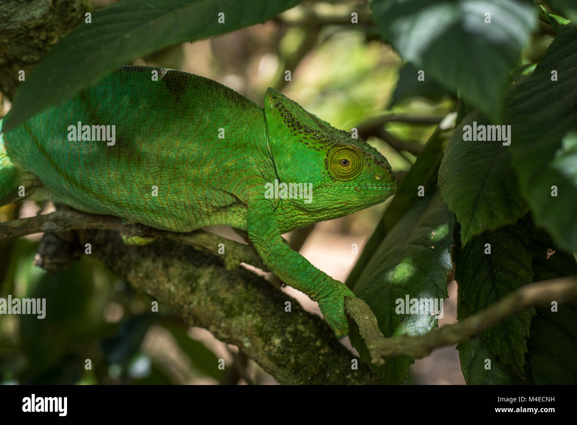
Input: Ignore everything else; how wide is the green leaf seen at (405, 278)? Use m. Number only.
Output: 0.036
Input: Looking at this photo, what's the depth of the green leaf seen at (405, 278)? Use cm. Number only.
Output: 30.0
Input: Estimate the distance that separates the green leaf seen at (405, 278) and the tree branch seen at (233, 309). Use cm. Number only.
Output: 8.9
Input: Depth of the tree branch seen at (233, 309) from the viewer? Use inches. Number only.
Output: 13.3
